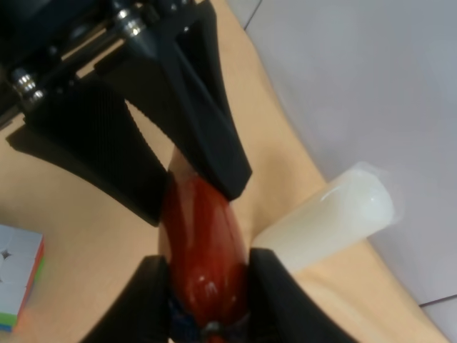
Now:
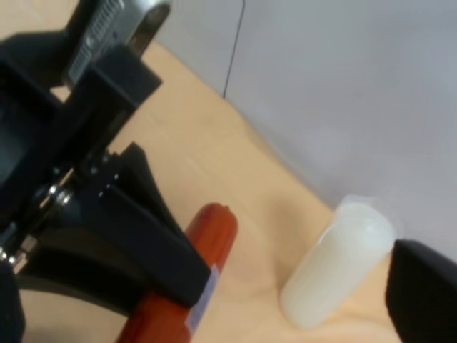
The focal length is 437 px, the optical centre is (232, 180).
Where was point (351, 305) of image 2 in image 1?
[316, 270]
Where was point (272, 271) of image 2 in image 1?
[250, 218]
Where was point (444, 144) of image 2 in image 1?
out of view
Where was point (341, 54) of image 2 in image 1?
[388, 17]
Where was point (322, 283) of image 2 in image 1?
[305, 241]
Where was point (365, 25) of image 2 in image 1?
out of view
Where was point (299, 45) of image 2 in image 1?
out of view
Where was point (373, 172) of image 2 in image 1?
[377, 149]
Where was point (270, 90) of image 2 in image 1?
[299, 35]
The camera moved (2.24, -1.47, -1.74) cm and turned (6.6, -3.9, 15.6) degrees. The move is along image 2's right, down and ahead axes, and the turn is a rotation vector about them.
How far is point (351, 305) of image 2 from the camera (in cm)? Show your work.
In image 1: (316, 270)
Lens distortion: small
With the camera's turn undone = (316, 270) rotated by (-6.6, 3.9, -15.6) degrees = (379, 294)
Shift in x = 379 − 351 = 28 px
Pixels from centre = 379 − 232 = 147 px
Depth = (focal length × move right − pixels from centre × move ahead) / shift = (437 × 2.24 − 147 × (-1.74)) / 28 = (978.88 − (-255.78)) / 28 = 1234.66 / 28 = 44.1 cm
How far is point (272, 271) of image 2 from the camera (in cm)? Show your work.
In image 1: (250, 218)
Lens distortion: small
With the camera's turn undone = (250, 218) rotated by (-6.6, 3.9, -15.6) degrees = (297, 259)
Shift in x = 297 − 272 = 25 px
Pixels from centre = 297 − 232 = 65 px
Depth = (focal length × move right − pixels from centre × move ahead) / shift = (437 × 2.24 − 65 × (-1.74)) / 25 = (978.88 − (-113.1)) / 25 = 1091.98 / 25 = 43.7 cm
